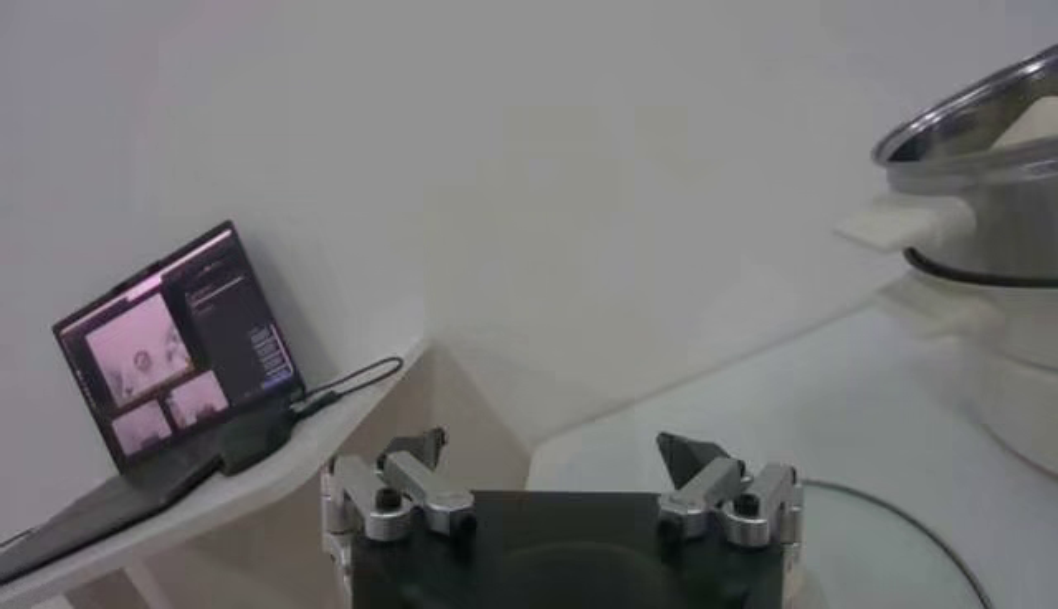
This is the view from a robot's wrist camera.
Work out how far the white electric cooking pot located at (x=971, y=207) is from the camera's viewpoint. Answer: Around 280 millimeters.
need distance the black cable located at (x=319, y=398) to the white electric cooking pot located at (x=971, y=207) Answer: 572 millimeters
